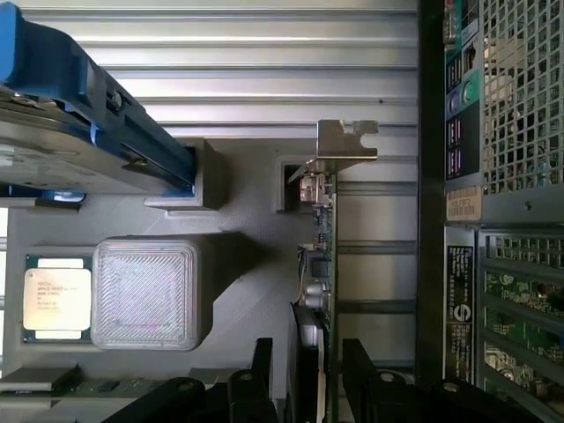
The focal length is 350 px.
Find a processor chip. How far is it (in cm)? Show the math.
Position in the image: (57, 294)
Edge pixels: (56, 331), (58, 269)
Apparent span = sqrt((58 - 56)^2 + (331 - 269)^2) = 62 px
Real span: about 3.7 cm
Distance from the camera = focal length * real span / apparent span = 350 * 3.7 / 62 = 20.9 cm
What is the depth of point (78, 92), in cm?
8.2
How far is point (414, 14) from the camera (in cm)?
23.7
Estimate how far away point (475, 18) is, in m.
0.181
